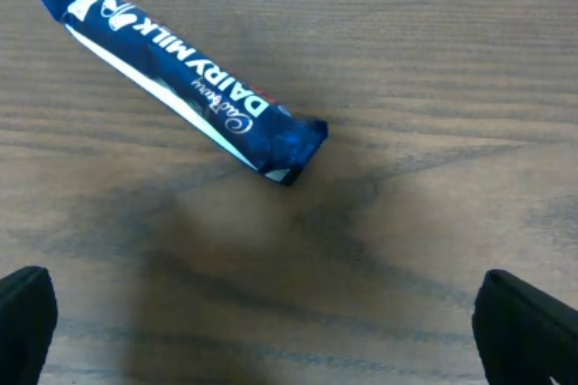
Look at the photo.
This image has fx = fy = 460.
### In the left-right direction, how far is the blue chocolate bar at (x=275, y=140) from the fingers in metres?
0.007 meters to the right

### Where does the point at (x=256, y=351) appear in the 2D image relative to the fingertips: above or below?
below

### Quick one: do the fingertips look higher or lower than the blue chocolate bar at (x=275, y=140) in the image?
lower

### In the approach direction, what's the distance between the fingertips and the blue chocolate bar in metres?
0.099 meters

